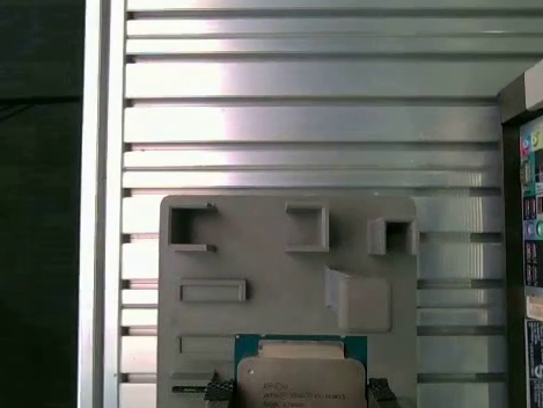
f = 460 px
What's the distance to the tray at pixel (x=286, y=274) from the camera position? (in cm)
38.7
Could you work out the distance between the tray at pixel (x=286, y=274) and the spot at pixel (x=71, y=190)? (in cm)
103.0
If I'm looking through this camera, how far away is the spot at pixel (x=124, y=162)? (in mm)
406
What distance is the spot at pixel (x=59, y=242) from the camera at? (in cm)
123.3
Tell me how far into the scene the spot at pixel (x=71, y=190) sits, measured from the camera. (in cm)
124.8
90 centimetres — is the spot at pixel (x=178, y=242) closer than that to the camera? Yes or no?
Yes
